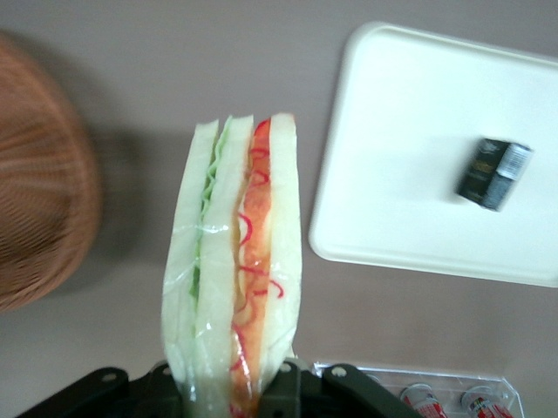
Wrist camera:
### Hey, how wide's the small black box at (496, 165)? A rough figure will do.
Around 0.05 meters, I'd say.

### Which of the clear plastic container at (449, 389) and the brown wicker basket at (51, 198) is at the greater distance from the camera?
The clear plastic container, by depth.

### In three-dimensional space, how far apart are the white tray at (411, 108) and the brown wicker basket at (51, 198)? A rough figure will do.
That's roughly 0.41 meters.

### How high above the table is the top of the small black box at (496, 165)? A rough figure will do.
Its top is 0.05 meters up.

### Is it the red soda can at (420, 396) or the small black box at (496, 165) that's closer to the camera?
Looks like the small black box.

